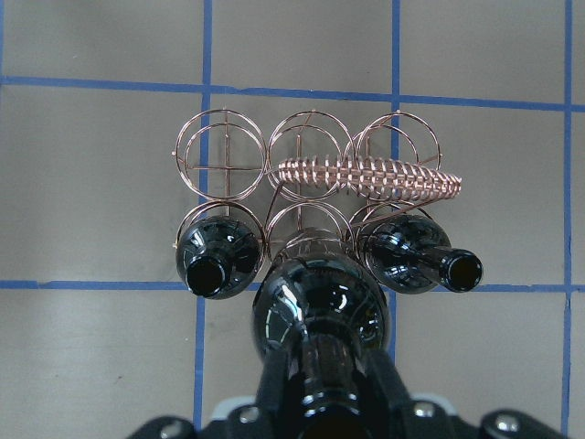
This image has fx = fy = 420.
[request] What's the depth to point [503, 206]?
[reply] 21.5 in
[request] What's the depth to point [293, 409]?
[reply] 4.7 in
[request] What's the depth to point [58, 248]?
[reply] 19.5 in
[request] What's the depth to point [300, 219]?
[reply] 20.3 in
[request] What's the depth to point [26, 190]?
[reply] 19.4 in
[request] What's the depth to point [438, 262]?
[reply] 11.5 in
